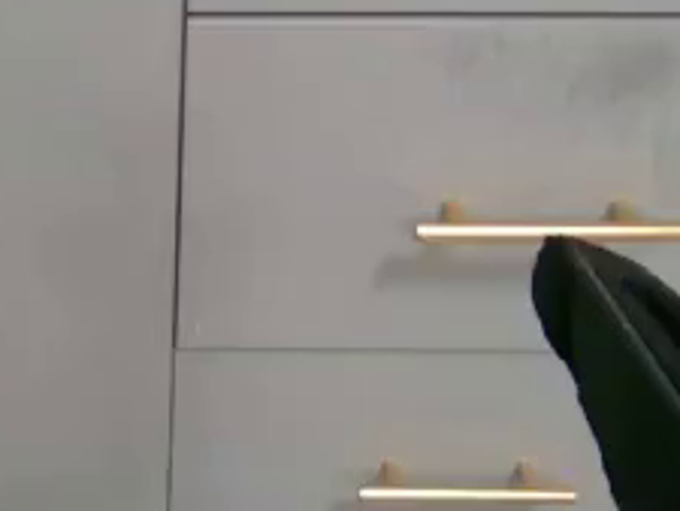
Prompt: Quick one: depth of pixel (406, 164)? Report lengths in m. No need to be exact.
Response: 0.61 m

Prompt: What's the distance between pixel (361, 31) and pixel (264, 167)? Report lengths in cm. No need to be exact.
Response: 10 cm

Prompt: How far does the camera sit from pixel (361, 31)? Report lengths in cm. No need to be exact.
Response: 55 cm

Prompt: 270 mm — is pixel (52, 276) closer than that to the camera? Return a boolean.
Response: false

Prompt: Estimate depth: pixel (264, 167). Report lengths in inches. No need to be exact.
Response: 23 in

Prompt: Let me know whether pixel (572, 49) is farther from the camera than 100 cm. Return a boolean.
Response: false

